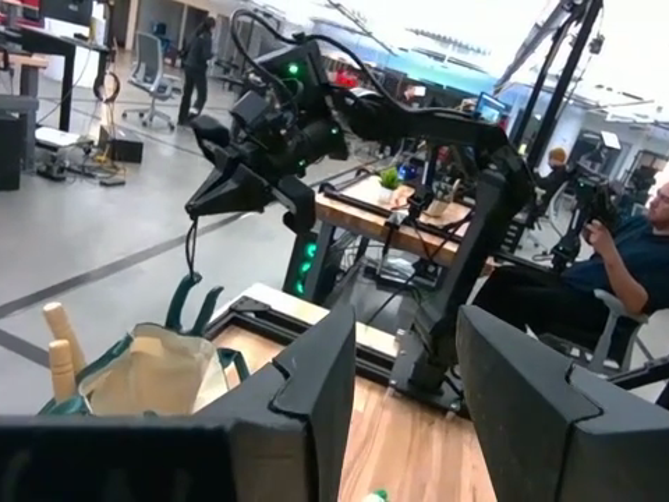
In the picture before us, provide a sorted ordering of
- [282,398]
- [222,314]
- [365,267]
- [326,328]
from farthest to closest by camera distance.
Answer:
[365,267] → [222,314] → [326,328] → [282,398]

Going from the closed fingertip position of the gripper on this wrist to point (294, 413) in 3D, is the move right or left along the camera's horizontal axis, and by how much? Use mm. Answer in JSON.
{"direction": "left", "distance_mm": 23}

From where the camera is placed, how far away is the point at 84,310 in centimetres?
224.0

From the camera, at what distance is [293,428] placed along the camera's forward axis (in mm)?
56

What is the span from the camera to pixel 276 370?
0.073m

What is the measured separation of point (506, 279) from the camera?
1963mm

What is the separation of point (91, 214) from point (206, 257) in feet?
3.045

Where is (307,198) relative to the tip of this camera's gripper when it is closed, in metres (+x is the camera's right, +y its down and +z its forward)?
(-0.046, -0.075, 0.377)

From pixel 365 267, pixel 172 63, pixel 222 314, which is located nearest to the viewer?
pixel 222 314

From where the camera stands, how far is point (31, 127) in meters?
3.502

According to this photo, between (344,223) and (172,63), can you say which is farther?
(172,63)

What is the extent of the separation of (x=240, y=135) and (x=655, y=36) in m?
5.494

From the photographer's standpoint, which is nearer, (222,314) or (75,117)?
(222,314)

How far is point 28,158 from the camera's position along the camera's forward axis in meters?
3.583

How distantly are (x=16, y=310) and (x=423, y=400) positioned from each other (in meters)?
2.067

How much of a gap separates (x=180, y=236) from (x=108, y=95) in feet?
8.017

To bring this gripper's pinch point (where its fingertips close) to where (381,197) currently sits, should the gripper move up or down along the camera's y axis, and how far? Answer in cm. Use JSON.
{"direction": "up", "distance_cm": 26.3}

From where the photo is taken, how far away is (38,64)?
340.0cm

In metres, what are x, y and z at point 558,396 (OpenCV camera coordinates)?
(0.032, 0.021, 0.062)

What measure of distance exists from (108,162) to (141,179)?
378 millimetres

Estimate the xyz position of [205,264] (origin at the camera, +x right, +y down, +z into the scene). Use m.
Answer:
(-0.847, 0.089, 3.058)

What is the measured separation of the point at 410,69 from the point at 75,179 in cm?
353.3

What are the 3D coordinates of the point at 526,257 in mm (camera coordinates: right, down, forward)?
(892, 29, 2036)

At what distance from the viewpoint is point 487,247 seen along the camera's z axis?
0.685 m

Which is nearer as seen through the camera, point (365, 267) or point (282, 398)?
point (282, 398)

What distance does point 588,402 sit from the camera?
60 millimetres

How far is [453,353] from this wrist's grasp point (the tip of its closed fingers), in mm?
673
